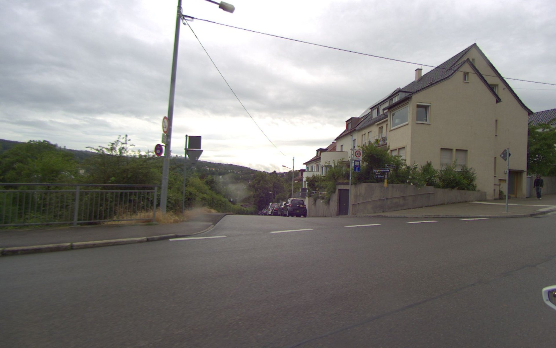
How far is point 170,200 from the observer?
12.1 metres

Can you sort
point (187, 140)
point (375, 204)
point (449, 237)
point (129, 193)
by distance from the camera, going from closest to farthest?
point (449, 237) < point (129, 193) < point (187, 140) < point (375, 204)

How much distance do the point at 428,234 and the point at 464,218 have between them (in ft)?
15.7

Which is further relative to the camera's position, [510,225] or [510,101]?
[510,101]

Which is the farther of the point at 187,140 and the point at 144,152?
the point at 187,140

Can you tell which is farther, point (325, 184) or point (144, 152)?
point (325, 184)

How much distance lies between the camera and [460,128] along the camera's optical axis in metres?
20.6

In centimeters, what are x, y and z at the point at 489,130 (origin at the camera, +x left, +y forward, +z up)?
(-1519, 2068, 320)

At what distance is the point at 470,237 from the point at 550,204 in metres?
12.0

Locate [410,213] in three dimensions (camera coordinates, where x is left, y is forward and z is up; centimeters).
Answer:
(-610, 1335, -166)

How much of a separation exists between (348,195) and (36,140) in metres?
93.4

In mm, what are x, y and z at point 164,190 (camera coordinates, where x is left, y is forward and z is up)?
(4193, 10316, -520)

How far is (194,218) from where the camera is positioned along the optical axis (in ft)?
37.3

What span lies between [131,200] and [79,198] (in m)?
1.66

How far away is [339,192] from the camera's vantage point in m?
22.4

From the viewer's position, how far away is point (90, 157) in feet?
37.8

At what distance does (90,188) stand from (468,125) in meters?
23.4

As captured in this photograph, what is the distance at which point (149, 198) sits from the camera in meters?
11.3

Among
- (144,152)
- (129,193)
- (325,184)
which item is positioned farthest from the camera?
(325,184)

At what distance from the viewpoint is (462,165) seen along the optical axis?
20691 mm

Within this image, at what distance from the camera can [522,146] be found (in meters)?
27.5

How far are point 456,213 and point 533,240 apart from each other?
597cm

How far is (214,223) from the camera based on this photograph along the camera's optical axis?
407 inches
